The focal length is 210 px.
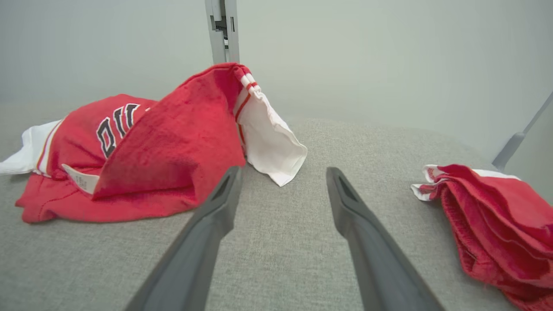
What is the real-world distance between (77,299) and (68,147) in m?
0.155

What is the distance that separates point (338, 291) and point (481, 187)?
0.150m

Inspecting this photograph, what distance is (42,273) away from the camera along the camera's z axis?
0.157 meters

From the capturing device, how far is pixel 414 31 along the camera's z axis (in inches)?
21.15

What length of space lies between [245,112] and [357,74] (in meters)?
0.510

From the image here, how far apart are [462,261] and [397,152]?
0.556ft

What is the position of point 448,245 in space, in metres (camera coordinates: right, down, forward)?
(0.160, 0.086, 0.191)

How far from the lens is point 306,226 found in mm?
199

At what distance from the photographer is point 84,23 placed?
1.976 ft

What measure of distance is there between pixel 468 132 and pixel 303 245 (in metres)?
0.791

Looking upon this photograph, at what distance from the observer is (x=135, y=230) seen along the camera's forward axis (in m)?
0.188

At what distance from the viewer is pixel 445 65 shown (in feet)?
1.878

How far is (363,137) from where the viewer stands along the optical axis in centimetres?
34.4

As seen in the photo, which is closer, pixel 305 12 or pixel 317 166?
pixel 317 166

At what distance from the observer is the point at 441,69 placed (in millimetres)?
580

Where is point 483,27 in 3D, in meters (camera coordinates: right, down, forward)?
(0.526, -0.319, 0.509)

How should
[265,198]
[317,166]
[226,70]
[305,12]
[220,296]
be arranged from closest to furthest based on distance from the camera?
[220,296] < [226,70] < [265,198] < [317,166] < [305,12]

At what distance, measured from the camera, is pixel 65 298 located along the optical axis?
0.146 metres

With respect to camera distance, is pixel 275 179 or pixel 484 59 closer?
pixel 275 179

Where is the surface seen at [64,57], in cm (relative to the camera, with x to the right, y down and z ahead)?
(-69.2, -31.5, 66.5)

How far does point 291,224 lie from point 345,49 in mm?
547

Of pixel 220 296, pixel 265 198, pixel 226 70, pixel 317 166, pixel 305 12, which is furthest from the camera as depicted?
pixel 305 12

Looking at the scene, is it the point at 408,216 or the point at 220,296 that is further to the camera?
the point at 408,216
